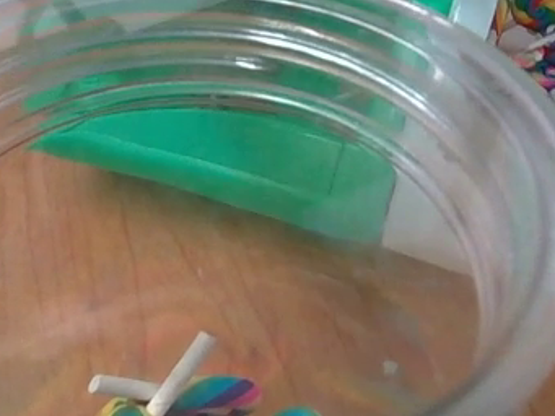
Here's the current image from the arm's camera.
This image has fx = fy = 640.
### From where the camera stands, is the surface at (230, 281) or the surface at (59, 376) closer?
The surface at (59, 376).

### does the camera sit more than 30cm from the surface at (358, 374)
No.

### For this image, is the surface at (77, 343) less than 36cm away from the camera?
Yes.

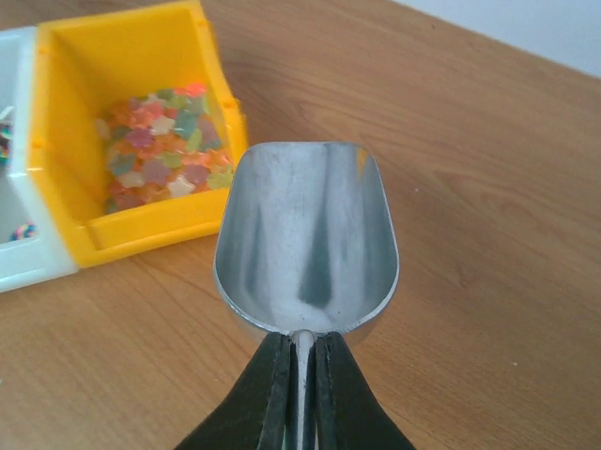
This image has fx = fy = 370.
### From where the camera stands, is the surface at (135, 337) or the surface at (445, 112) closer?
The surface at (135, 337).

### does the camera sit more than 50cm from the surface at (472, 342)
No.

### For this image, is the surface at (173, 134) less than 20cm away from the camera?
No.

